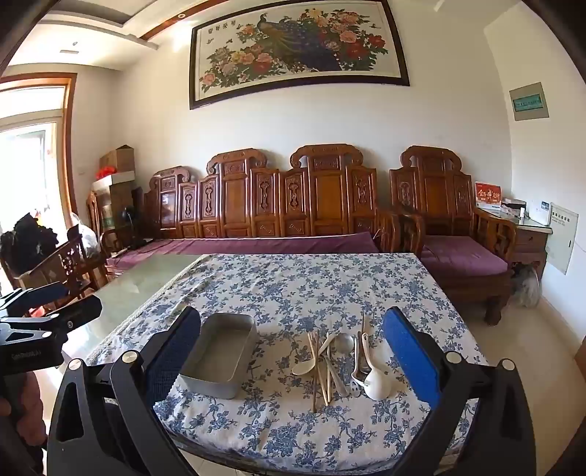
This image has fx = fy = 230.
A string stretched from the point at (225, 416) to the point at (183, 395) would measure 10.1 centimeters.
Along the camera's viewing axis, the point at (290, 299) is 66.0 centimeters out.
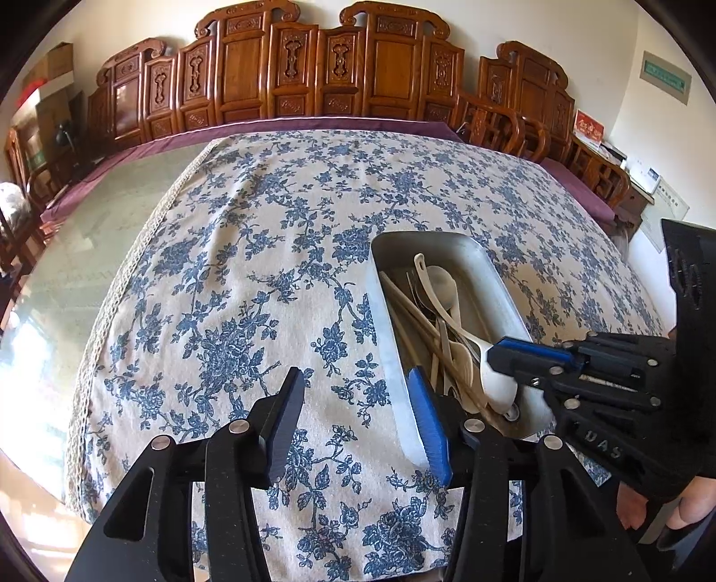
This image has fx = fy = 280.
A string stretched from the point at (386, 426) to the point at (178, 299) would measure 24.7 centimeters.
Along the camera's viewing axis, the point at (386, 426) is 20.3 centimeters out.
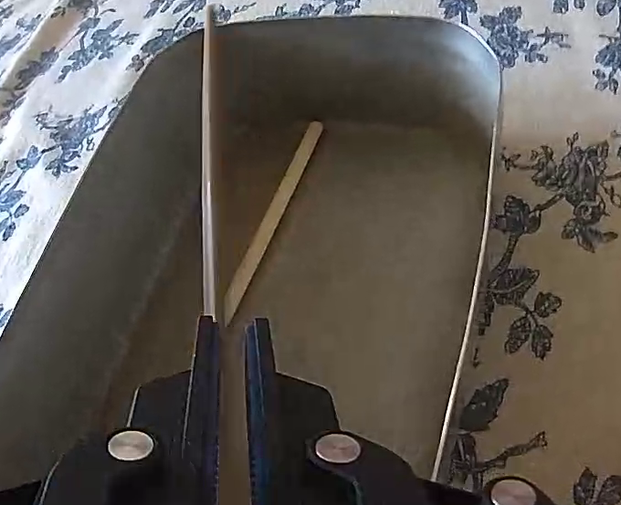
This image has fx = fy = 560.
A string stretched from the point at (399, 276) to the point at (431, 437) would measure 5.4 centimeters.
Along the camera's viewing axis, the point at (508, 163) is 19.5 centimeters out.
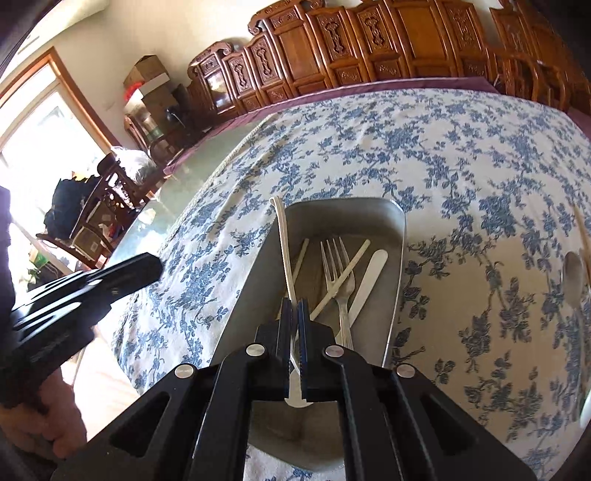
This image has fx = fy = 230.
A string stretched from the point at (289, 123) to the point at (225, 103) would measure 128.1 centimeters.
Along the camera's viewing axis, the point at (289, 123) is 53.7 centimeters out.
